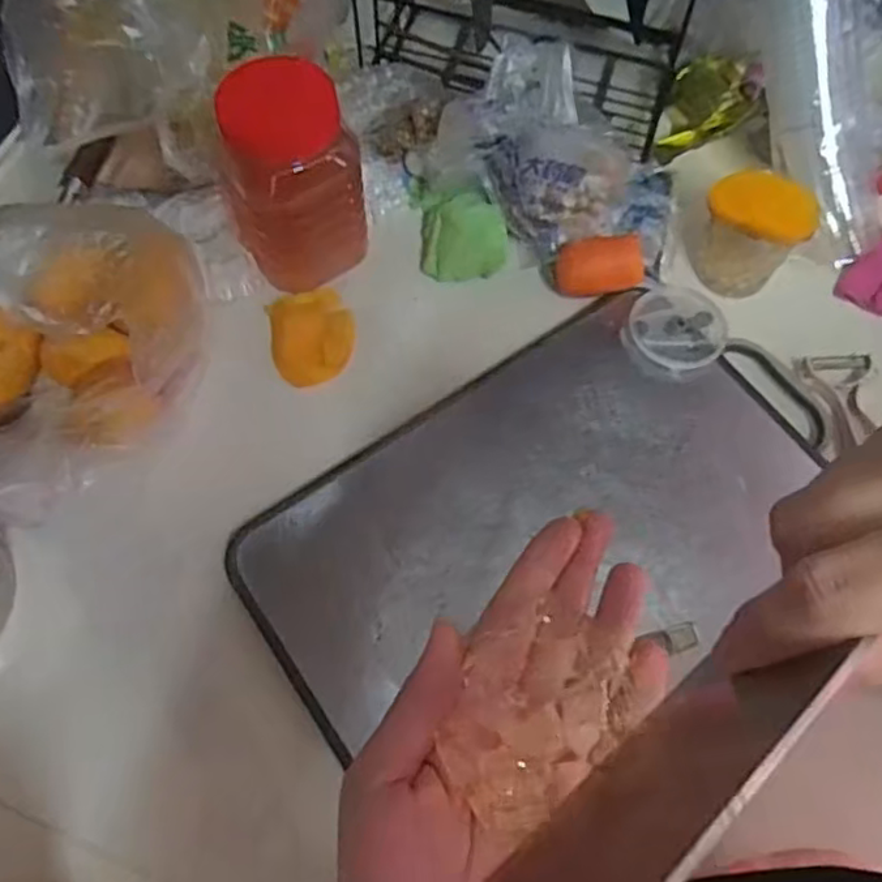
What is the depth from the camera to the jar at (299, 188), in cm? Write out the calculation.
Edge pixels: (279, 55), (303, 292)
True span across the line of sight ≈ 19.9 cm
Span in pixels = √((303 - 279)² + (292 - 55)²) = 238 px
Focal length ≈ 780 px
Distance = focal length · true span / span in pixels = 780 · 19.9 / 238 = 65.2 cm
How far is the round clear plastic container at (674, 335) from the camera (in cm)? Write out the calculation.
Edge pixels: (621, 332), (728, 331)
True span across the line of sight ≈ 9.1 cm
Span in pixels = √((728 - 621)² + (332 - 331)²) = 107 px
Distance = focal length · true span / span in pixels = 780 · 9.1 / 107 = 66.3 cm
